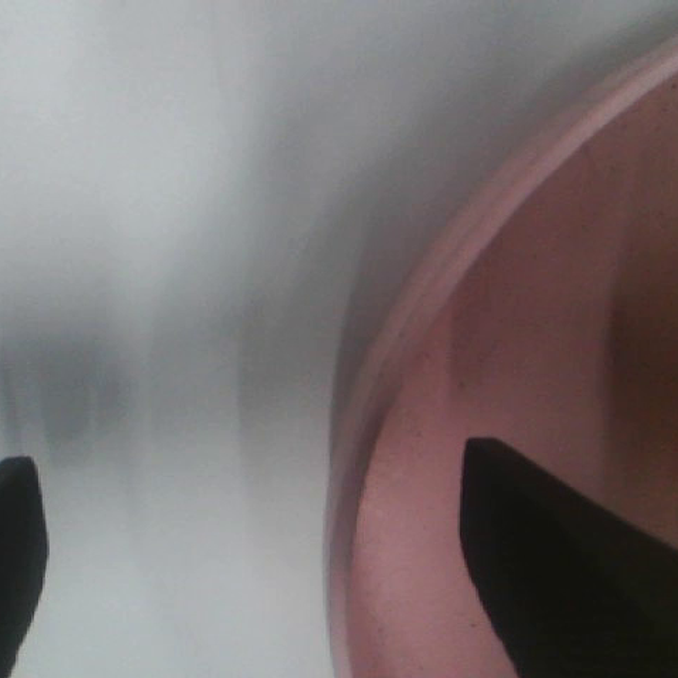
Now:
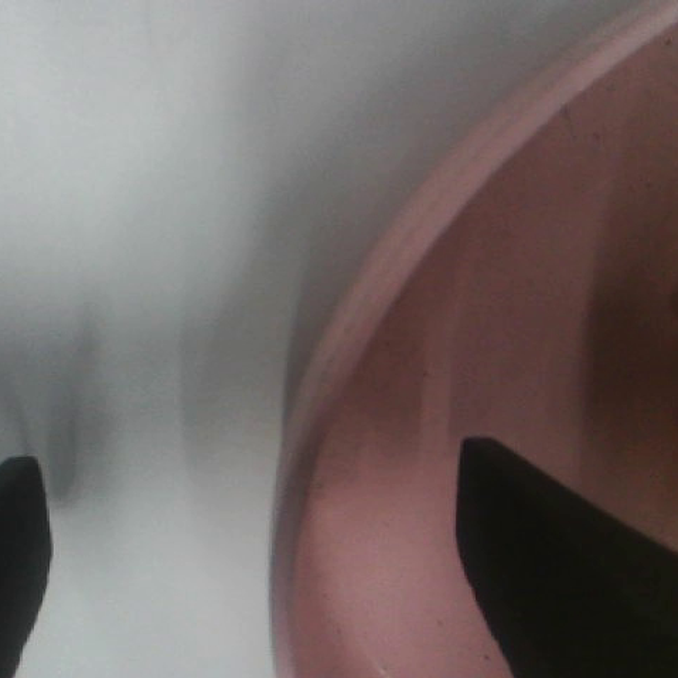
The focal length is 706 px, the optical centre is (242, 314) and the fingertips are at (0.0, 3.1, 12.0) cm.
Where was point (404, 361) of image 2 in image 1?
[444, 369]
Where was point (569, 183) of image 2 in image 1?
[591, 211]
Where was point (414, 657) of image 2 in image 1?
[448, 658]
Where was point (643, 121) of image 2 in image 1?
[656, 155]
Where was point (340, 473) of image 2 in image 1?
[389, 472]
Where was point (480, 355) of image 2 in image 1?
[512, 366]
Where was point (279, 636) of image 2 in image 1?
[336, 639]
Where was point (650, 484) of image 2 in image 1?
[668, 485]
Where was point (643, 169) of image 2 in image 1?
[655, 197]
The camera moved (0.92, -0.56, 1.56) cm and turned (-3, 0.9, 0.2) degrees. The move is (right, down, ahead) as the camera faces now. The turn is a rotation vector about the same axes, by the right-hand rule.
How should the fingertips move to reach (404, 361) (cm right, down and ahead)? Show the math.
Match in image 1: (444, 369)
Lens distortion: small
Without the rotation = (444, 369) rotated by (3, -0.9, -0.2) degrees = (432, 331)
Shift in y = 331 − 361 = -30 px
Pixels from centre = 331 − 314 = 17 px
Depth = (focal length × move down − pixels from centre × move ahead) ÷ shift = (706 × (-0.56) − 17 × 1.56) ÷ (-30) = (-395.36 − 26.52) ÷ (-30) = -421.88 ÷ (-30) = 14.1 cm
Right of the camera = (x − centre x) × depth ÷ focal length = (404 − 242) × 14.1 ÷ 706 = 3.2 cm
Down from the camera = (y − centre y) × depth ÷ focal length = (361 − 314) × 14.1 ÷ 706 = 0.9 cm
Offset = (right, down, depth) − fingertips = (3.2, 0.9, 14.1) − (0.0, 3.1, 12.0) = (3.2, -2.2, 2.1) cm
Between the fingers? no
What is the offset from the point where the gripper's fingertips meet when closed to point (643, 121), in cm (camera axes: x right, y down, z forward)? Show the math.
Match in image 1: (656, 155)
Lens distortion: small
Without the rotation = (656, 155) rotated by (3, -0.9, -0.2) degrees = (646, 116)
Shift in y = 116 − 121 = -5 px, too small to triangulate
Depth ≈ 12.6 cm
Right of the camera = (x − centre x) × depth ÷ focal length = (643 − 242) × 12.6 ÷ 706 = 7.2 cm
Down from the camera = (y − centre y) × depth ÷ focal length = (121 − 314) × 12.6 ÷ 706 = -3.4 cm
Offset = (right, down, depth) − fingertips = (7.2, -3.4, 12.6) − (0.0, 3.1, 12.0) = (7.2, -6.5, 0.6) cm
Between the fingers? no
